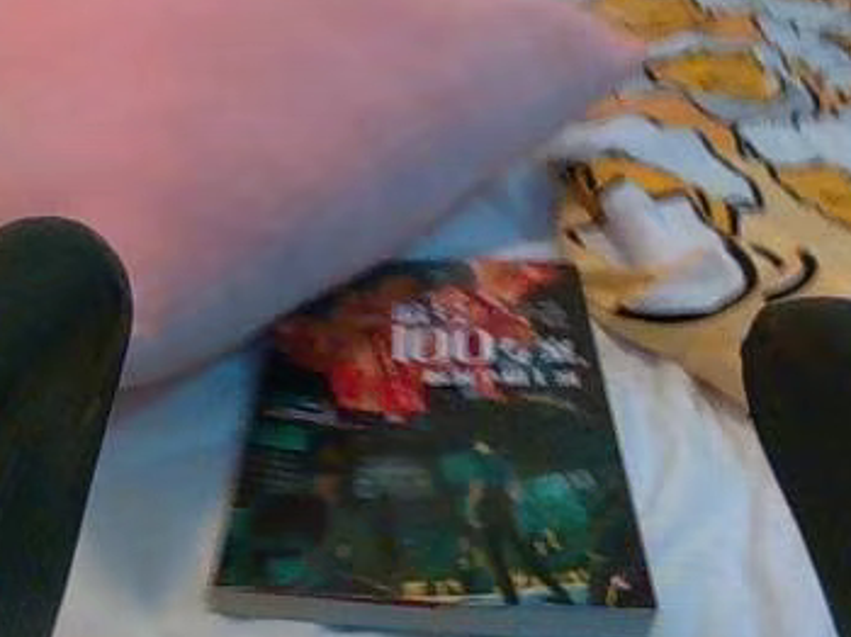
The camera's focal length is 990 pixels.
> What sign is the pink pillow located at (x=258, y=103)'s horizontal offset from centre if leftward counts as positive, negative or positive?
positive
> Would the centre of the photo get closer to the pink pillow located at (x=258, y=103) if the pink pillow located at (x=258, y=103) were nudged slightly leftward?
no
